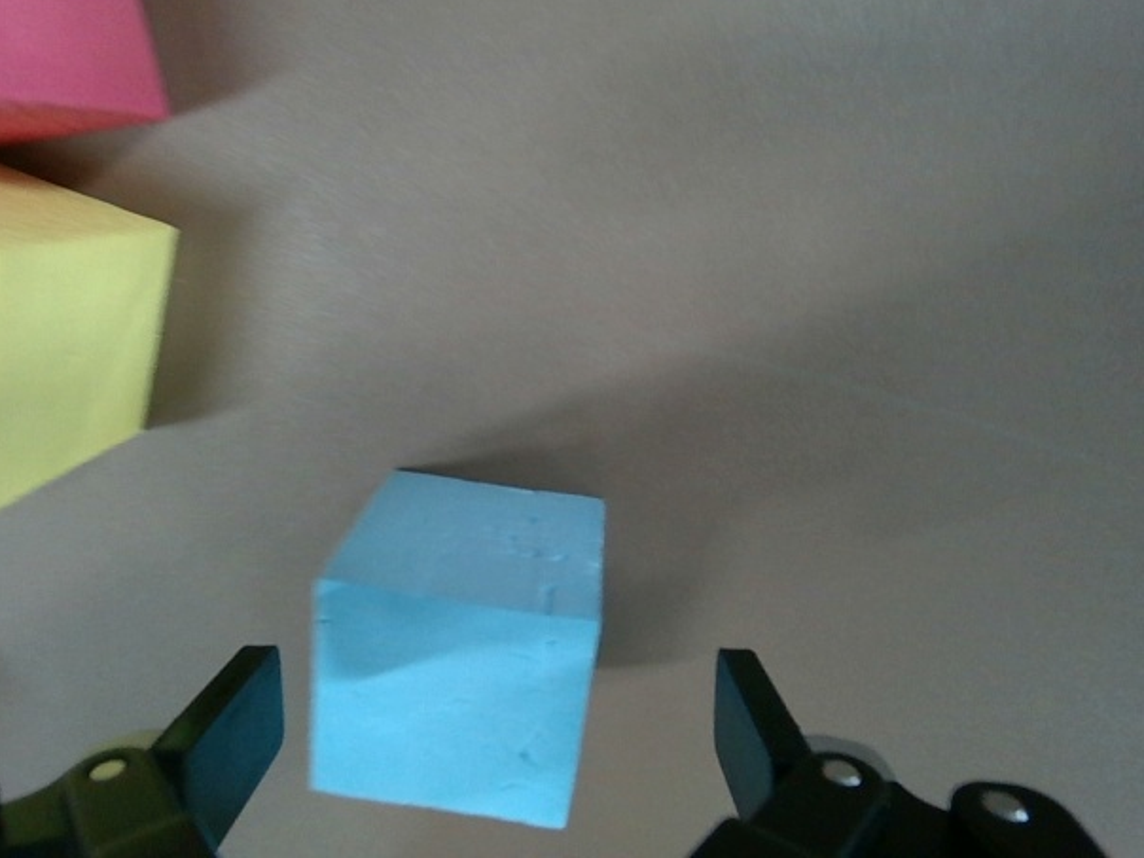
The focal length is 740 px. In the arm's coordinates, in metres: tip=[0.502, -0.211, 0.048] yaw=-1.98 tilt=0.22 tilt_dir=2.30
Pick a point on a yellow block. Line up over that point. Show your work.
Yellow block: at (35, 357)
Spot straight below the gripper: (497, 689)
Gap right in the picture: about -0.099 m
Gap up in the picture: about 0.075 m
Picture right, in the arm's axes = (cos(yaw), sin(yaw)) = (cos(-1.98), sin(-1.98)) = (-0.398, -0.917)
Picture up, in the arm's axes = (-sin(yaw), cos(yaw)) = (0.917, -0.398)
Move = gap right * picture right + gap up * picture up = -0.099 * (-0.398, -0.917) + 0.075 * (0.917, -0.398) = (0.108, 0.061) m
Goal = tip + move = (0.502, -0.211) + (0.108, 0.061) = (0.610, -0.150) m
Distance to move = sqrt(0.108^2 + 0.061^2) = 0.124 m
Lined up before the move (within 0.02 m)? 0.124 >= 0.02, so no
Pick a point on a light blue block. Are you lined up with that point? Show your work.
Light blue block: at (463, 660)
Spot straight below the gripper: (497, 689)
Gap right in the picture: about -0.006 m
Gap up in the picture: about 0.013 m
Picture right, in the arm's axes = (cos(yaw), sin(yaw)) = (cos(-1.98), sin(-1.98)) = (-0.398, -0.917)
Picture up, in the arm's axes = (-sin(yaw), cos(yaw)) = (0.917, -0.398)
Move = gap right * picture right + gap up * picture up = -0.006 * (-0.398, -0.917) + 0.013 * (0.917, -0.398) = (0.014, 0.000) m
Goal = tip + move = (0.502, -0.211) + (0.014, 0.000) = (0.516, -0.211) m
Distance to move = sqrt(0.014^2 + 0.000^2) = 0.014 m
Lined up (within 0.02 m)? 0.014 < 0.02, so yes
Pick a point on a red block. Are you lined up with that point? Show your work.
Red block: at (35, 36)
Spot straight below the gripper: (497, 689)
Gap right in the picture: about -0.087 m
Gap up in the picture: about 0.137 m
Picture right, in the arm's axes = (cos(yaw), sin(yaw)) = (cos(-1.98), sin(-1.98)) = (-0.398, -0.917)
Picture up, in the arm's axes = (-sin(yaw), cos(yaw)) = (0.917, -0.398)
Move = gap right * picture right + gap up * picture up = -0.087 * (-0.398, -0.917) + 0.137 * (0.917, -0.398) = (0.160, 0.025) m
Goal = tip + move = (0.502, -0.211) + (0.160, 0.025) = (0.662, -0.186) m
Distance to move = sqrt(0.160^2 + 0.025^2) = 0.162 m
Lined up (within 0.02 m)? 0.162 >= 0.02, so no
